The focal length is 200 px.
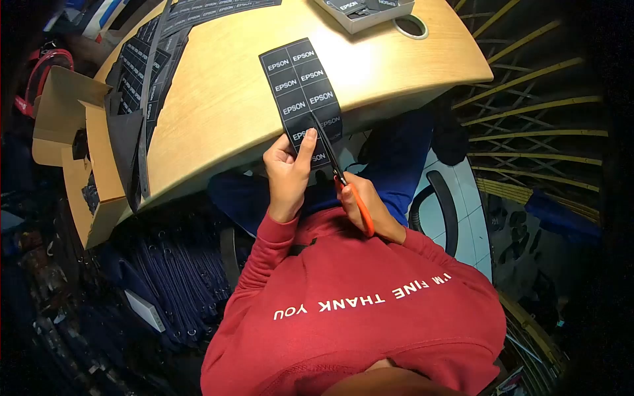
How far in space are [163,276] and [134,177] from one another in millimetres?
363

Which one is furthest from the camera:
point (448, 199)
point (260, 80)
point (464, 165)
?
point (464, 165)

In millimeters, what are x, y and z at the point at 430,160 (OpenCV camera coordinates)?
(653, -206, 904)

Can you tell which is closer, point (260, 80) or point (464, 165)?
point (260, 80)

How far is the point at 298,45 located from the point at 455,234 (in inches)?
22.00

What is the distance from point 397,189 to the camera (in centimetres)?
50.5

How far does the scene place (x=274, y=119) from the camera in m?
0.269

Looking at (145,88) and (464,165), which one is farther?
(464,165)

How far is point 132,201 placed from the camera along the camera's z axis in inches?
11.85

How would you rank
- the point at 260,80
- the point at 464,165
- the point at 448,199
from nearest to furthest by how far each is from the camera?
1. the point at 260,80
2. the point at 448,199
3. the point at 464,165

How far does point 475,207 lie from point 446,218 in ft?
2.679

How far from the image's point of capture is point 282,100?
261 millimetres

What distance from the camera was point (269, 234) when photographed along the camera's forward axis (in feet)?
0.994

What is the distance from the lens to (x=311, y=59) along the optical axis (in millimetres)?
246

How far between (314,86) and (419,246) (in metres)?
0.305

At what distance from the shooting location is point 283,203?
27.8 centimetres

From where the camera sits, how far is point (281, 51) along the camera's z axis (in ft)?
0.812

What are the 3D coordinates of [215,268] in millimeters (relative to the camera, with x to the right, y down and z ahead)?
(-341, 262, 687)

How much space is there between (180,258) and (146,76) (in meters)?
0.567

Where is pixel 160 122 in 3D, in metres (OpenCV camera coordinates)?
(-0.276, -0.147, 0.292)

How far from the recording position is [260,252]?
0.319m

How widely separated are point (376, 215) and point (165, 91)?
0.446 metres
